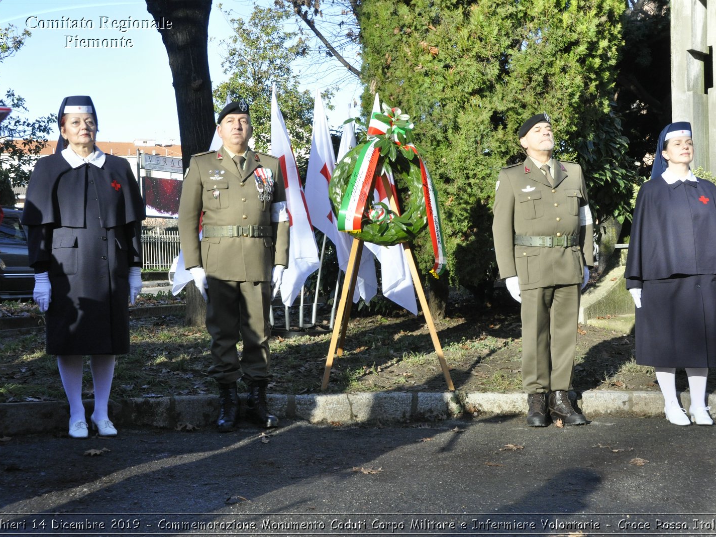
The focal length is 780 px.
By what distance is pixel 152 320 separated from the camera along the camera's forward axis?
9964 mm

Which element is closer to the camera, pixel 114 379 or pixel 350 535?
pixel 350 535

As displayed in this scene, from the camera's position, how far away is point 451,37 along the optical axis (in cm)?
764

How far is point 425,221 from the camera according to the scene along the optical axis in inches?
255

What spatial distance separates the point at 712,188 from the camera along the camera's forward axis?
5526mm

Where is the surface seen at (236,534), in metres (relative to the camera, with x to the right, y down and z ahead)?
(-0.51, 1.12, 3.28)

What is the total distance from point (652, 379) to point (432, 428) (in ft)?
6.62

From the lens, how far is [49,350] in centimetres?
515

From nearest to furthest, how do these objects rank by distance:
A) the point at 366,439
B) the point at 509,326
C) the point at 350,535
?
the point at 350,535 → the point at 366,439 → the point at 509,326

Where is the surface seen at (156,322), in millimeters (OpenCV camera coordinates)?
(-2513, 669, 9705)

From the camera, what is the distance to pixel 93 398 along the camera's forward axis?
568 cm

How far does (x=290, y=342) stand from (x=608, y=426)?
3667 mm

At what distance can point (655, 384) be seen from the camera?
6.18 meters

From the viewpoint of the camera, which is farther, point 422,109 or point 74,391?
point 422,109

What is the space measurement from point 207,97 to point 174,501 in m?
5.80

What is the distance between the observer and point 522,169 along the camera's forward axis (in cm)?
576

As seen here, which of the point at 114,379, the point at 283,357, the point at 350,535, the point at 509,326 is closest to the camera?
the point at 350,535

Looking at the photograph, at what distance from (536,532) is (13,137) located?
19402mm

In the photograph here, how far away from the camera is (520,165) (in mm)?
5808

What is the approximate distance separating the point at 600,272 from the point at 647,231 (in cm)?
425

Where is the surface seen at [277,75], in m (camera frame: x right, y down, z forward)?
(-2.75, -6.61, 26.67)

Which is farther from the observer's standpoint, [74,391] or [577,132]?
[577,132]

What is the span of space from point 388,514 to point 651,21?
37.1 feet
